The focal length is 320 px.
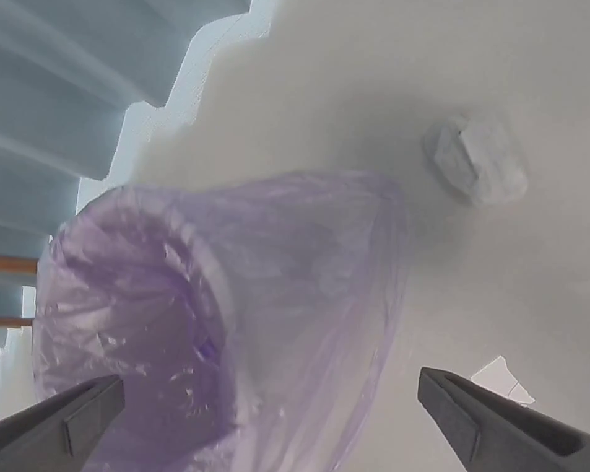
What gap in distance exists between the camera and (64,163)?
1.571 feet

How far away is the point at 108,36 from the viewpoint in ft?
1.253

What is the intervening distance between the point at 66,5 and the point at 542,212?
0.619 m

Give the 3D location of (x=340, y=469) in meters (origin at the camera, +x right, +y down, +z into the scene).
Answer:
(0.054, 0.261, 0.315)

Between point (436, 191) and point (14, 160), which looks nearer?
point (436, 191)

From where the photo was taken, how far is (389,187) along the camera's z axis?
34.7cm

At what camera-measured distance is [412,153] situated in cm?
33.7

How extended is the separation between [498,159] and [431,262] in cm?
11.8

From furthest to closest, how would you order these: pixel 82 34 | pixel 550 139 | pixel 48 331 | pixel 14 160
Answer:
pixel 14 160, pixel 82 34, pixel 550 139, pixel 48 331

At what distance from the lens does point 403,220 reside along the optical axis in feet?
1.092

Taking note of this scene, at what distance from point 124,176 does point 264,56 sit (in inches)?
14.11

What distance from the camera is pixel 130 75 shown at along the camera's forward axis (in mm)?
440

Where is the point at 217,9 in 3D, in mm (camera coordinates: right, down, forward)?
(-130, -391, 473)

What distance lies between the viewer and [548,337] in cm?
24.9

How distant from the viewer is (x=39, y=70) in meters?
0.391

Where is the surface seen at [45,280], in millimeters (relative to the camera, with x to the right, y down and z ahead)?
(-198, 37, 213)

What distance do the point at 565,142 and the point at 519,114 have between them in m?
0.055

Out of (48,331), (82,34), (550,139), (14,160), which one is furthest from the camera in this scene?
(14,160)

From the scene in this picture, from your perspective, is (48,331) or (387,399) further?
(387,399)

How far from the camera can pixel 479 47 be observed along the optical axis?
1.020ft

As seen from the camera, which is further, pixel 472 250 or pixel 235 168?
pixel 235 168

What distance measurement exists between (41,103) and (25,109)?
1.22 inches

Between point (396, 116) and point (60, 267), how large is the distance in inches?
14.42
